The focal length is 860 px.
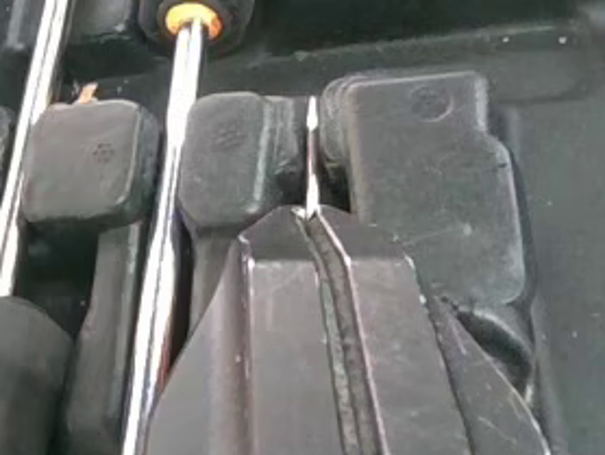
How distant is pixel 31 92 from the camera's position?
12.9 centimetres

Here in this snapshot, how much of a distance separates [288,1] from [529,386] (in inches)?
2.87

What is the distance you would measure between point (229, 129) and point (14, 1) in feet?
0.193

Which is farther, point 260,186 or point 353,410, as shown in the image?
point 260,186

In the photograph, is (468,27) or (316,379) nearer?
(316,379)

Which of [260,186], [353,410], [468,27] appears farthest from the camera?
[468,27]

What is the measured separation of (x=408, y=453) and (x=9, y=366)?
50 millimetres

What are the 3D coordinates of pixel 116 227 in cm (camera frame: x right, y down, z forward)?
(-2.5, 0.0, 11.6)

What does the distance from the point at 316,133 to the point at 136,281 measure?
0.102 feet

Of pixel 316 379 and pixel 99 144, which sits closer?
pixel 316 379

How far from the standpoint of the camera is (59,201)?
11.6cm

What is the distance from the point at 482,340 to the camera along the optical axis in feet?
0.318

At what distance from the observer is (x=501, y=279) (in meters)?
0.100

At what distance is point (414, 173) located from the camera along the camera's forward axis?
0.109 m

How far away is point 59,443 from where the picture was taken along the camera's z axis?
4.08 inches

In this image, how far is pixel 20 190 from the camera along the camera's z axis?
0.118 m

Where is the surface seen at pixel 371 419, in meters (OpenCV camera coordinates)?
(0.007, 0.018, 0.085)

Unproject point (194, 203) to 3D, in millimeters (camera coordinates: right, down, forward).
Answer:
(-14, -3, 112)

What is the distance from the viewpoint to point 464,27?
0.453 ft

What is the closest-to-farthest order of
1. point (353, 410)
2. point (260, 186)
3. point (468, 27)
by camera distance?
point (353, 410), point (260, 186), point (468, 27)

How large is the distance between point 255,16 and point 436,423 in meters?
0.081

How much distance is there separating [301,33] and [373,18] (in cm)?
1.2

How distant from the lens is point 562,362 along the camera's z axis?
0.111 meters
